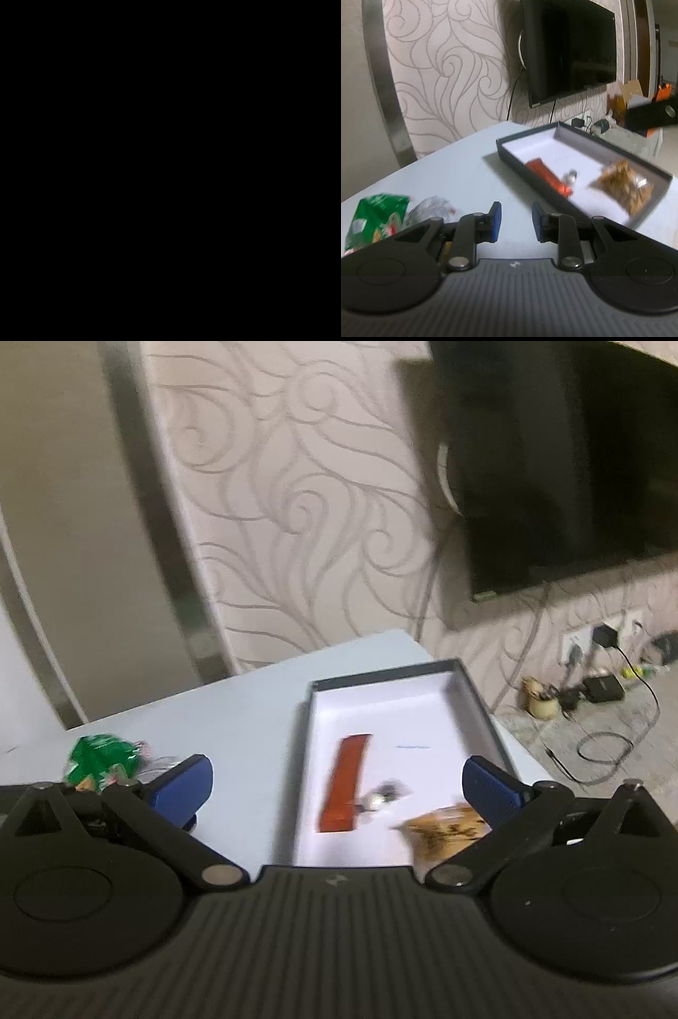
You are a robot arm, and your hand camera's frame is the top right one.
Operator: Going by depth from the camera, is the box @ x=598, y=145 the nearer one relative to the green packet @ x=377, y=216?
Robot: No.
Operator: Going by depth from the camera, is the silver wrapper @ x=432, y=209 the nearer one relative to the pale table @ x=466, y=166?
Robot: Yes.
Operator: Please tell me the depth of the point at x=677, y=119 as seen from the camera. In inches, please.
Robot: 3.8 in or so.
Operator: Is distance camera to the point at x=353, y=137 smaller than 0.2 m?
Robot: No.
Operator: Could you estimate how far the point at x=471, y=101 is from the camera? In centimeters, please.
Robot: Estimated at 62.0 cm.
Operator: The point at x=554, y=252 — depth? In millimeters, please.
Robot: 210 mm, roughly.
